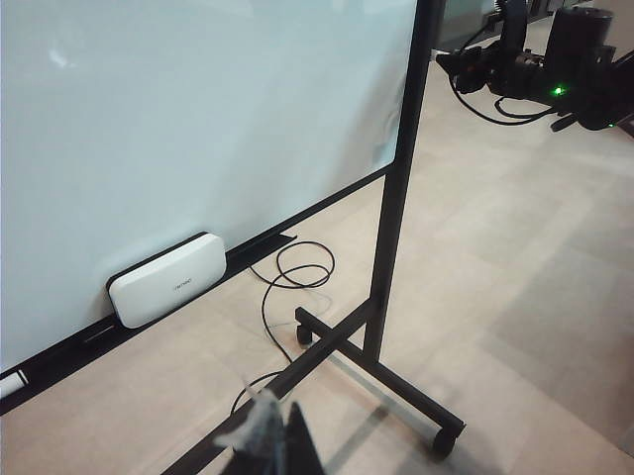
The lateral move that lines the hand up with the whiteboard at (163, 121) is 14.7cm left.
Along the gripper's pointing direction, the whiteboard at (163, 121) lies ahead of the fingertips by 36.1cm.
